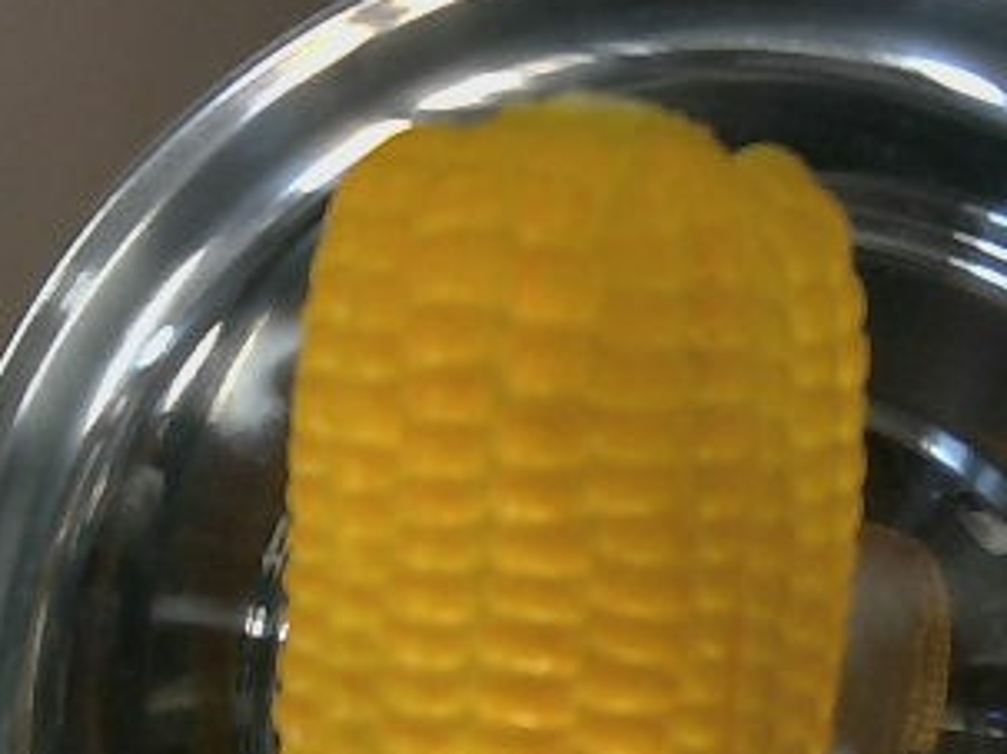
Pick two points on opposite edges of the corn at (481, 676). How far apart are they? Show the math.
Actual size ≈ 5.0 cm
Edge pixels: (284, 667), (832, 692)
Size in pixels = sqrt((832 - 284)^2 + (692 - 667)^2) = 549 px
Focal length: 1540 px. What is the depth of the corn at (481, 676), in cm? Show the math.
Depth = focal length * actual size / size in pixels = 1540 * 5.0 / 549 = 14.0 cm
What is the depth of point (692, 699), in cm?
13.2
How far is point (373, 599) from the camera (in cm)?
13.5
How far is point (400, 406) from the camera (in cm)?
13.3
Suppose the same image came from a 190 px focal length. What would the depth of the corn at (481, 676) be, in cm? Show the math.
Depth = focal length * actual size / size in pixels = 190 * 5.0 / 549 = 1.7 cm
